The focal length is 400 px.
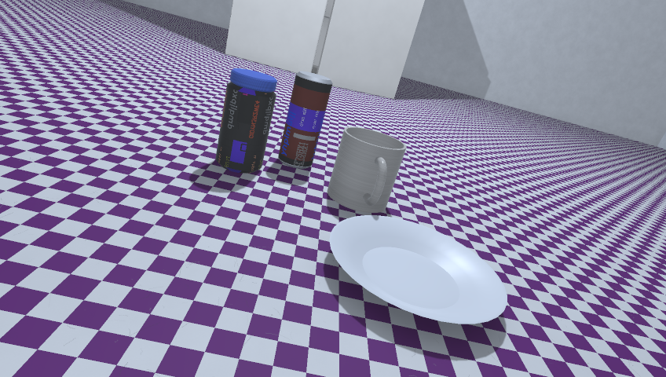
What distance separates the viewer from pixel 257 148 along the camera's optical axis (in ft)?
1.69

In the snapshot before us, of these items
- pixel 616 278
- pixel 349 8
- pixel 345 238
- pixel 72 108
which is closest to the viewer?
pixel 345 238

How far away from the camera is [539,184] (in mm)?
903

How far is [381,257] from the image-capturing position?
15.99 inches

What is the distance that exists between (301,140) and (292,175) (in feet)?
0.18

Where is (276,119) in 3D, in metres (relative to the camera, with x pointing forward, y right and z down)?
(0.828, -0.116, -0.143)

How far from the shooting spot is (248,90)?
1.570 feet

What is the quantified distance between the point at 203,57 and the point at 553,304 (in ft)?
4.16

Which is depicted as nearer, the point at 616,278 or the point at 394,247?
the point at 394,247

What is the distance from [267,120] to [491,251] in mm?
326

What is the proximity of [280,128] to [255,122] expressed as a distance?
0.28 m

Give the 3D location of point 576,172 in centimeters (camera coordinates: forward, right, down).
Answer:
(116.1, 70.7, -4.7)

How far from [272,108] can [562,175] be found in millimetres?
891

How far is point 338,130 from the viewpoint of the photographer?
34.62 inches

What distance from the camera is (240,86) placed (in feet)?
1.58

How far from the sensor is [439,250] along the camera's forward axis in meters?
0.44

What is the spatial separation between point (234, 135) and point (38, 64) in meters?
0.52

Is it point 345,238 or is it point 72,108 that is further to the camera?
point 72,108

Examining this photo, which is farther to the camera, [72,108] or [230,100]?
[72,108]

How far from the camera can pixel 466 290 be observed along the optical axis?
1.257 feet

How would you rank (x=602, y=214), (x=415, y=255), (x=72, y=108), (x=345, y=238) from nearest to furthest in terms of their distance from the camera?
(x=345, y=238) → (x=415, y=255) → (x=72, y=108) → (x=602, y=214)

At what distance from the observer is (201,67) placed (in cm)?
116.6

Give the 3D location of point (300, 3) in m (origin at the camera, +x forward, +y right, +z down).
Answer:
(1.485, -0.121, -0.688)
